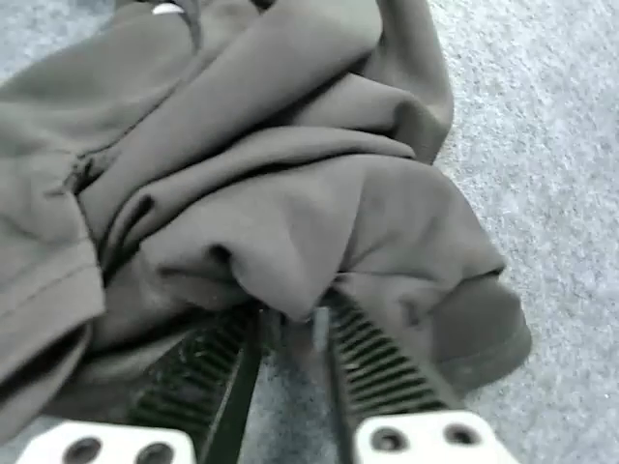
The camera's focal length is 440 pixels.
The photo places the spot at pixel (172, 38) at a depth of 13.4cm.
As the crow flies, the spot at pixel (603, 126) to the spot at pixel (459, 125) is 6.2cm.
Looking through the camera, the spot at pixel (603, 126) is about 17.6cm away.
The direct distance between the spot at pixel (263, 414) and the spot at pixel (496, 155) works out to 12.5cm.
